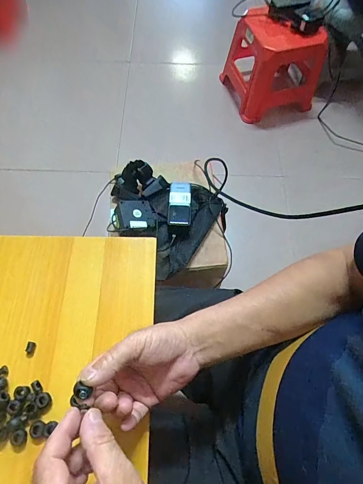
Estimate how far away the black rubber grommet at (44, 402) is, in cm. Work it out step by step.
Endpoints: (43, 391), (43, 414)
True size: about 2.6 cm
Size in the image = 414 - 391 = 23 px
Focal length: about 320 px
Distance = focal length * true size / size in the image = 320 * 2.6 / 23 = 36.2 cm
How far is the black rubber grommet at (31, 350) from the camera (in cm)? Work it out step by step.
Endpoints: (33, 341), (27, 357)
True size: about 2.2 cm
Size in the image = sqrt((33 - 27)^2 + (357 - 341)^2) = 17 px
Distance = focal length * true size / size in the image = 320 * 2.2 / 17 = 41.4 cm
